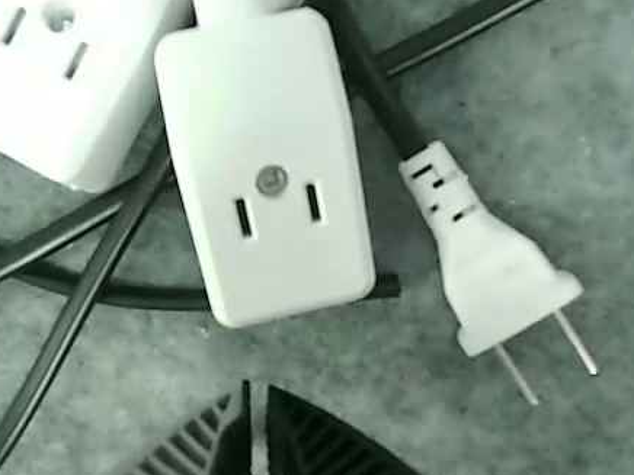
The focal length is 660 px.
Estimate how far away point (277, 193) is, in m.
0.109
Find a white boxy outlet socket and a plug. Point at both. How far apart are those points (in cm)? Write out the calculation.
White boxy outlet socket: at (252, 87), depth ≈ 10.3 cm
Plug: at (500, 282), depth ≈ 12.1 cm
Offset across the image ≈ 5.3 cm
Depth offset = 12.1 − 10.3 = 1.8 cm
Straight-line distance = √(offset across the image² + depth offset²) = √(5.3² + 1.8²) = 5.6 cm
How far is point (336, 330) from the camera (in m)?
0.137
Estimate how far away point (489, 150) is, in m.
0.128
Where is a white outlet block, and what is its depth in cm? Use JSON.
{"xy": [45, 71], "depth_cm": 11.1}
